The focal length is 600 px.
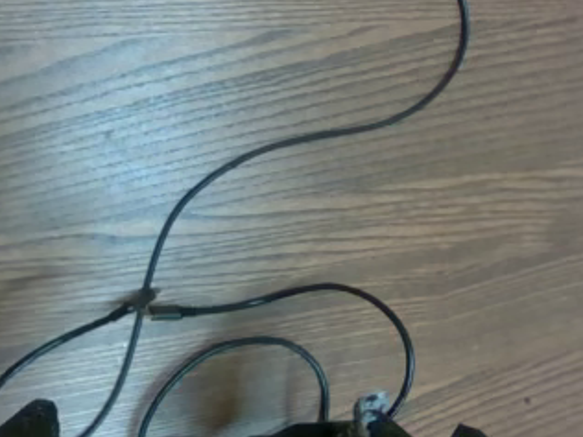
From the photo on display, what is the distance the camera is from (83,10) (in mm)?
376

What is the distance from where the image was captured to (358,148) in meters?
0.46

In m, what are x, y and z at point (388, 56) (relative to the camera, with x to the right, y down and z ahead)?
(0.071, -0.122, 0.465)

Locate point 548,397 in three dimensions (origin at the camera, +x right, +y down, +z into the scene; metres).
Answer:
(0.220, 0.155, 0.549)

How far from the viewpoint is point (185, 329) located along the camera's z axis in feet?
1.37

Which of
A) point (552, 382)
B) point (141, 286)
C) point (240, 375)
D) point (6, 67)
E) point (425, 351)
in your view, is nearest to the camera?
point (6, 67)

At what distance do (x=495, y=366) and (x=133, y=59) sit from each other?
0.38 meters

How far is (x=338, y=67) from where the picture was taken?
0.45m

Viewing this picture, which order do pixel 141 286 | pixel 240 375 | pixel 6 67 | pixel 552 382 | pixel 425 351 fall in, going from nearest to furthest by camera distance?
1. pixel 6 67
2. pixel 141 286
3. pixel 240 375
4. pixel 425 351
5. pixel 552 382

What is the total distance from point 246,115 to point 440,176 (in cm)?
16.6

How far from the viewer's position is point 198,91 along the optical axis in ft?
1.34

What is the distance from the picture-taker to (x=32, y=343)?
37.6 cm

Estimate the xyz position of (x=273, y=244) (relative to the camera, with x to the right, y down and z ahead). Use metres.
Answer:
(-0.014, 0.019, 0.438)

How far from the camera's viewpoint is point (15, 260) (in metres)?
0.37

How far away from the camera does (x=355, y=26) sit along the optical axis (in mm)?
453

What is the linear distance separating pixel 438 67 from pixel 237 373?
280mm

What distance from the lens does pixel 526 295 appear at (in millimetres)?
531

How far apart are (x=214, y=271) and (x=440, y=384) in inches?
8.45

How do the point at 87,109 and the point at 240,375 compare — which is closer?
the point at 87,109

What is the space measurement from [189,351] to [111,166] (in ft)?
0.46

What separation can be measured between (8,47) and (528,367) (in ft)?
1.57

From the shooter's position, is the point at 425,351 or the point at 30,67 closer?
the point at 30,67

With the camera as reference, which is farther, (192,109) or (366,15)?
(366,15)
